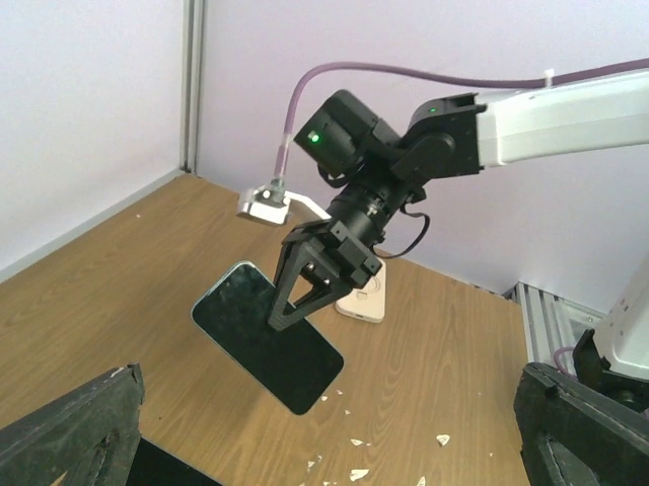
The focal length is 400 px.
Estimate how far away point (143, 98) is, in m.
0.668
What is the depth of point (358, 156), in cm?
37.5
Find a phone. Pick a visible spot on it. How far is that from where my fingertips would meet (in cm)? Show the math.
Where the fingertips would meet: pixel (326, 389), depth ~ 9.5 cm
Phone: pixel (294, 361), depth ~ 36.8 cm
Ahead = object depth - fingertip depth = 36.8 - 9.5 = 27.3 cm
Right of the fingertips ~ -2.7 cm
Down from the fingertips ~ 7.2 cm
Straight-line distance = sqrt(ahead**2 + right**2 + down**2) = sqrt(27.3**2 + (-2.7)**2 + 7.2**2) = 28.4 cm
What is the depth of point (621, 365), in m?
0.409
